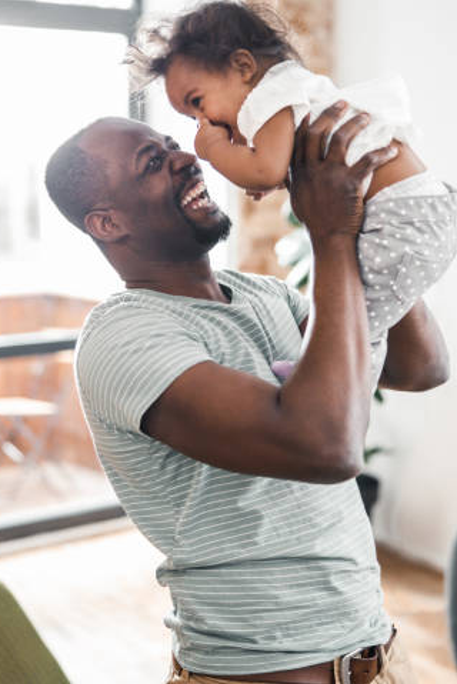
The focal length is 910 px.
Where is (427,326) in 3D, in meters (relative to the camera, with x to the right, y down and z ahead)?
(0.27, -0.02, 1.26)

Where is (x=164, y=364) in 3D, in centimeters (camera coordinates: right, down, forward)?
(-7, 3, 99)

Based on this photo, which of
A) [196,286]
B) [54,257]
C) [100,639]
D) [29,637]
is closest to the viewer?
[196,286]

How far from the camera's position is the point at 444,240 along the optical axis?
113 cm

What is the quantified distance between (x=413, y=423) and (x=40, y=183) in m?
2.12

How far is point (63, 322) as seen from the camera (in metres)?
4.85

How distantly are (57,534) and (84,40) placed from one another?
2.39 meters

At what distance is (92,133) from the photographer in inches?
49.2

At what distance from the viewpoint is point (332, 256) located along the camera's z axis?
40.8 inches

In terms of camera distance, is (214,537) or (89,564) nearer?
(214,537)

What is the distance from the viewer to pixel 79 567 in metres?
3.97

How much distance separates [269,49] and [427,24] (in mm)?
2809

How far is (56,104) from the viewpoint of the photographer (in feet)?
14.3

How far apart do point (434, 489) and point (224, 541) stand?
3067 millimetres

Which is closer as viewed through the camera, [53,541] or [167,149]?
[167,149]

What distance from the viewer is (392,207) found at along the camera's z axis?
3.56ft

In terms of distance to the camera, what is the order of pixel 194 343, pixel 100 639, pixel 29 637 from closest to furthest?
pixel 194 343
pixel 29 637
pixel 100 639

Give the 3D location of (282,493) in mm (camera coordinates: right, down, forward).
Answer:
(63, 180, 1079)

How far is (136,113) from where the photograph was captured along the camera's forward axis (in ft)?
5.46

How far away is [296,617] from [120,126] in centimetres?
69

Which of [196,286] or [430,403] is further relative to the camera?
[430,403]

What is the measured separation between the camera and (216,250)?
4.36 metres

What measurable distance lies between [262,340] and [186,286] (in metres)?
0.13
